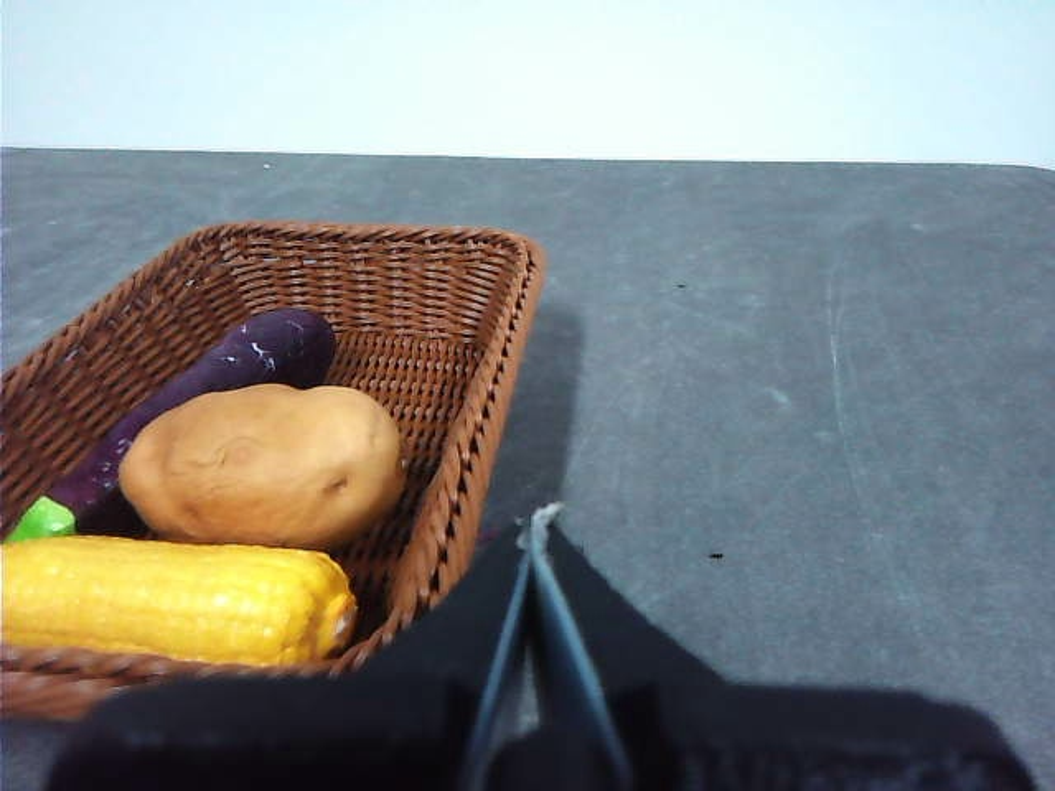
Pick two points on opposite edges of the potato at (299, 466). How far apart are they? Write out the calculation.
True span: about 9.1 cm
Edge pixels: (123, 461), (404, 470)
Span in the image = sqrt((404 - 123)^2 + (470 - 461)^2) = 281 px
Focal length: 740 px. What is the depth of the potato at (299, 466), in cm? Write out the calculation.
Depth = focal length * true span / span in the image = 740 * 9.1 / 281 = 24.0 cm
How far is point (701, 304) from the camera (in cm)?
47.1
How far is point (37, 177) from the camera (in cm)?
67.3
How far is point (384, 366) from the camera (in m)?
0.39
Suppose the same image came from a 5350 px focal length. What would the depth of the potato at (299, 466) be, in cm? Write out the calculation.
Depth = focal length * true span / span in the image = 5350 * 9.1 / 281 = 173.3 cm
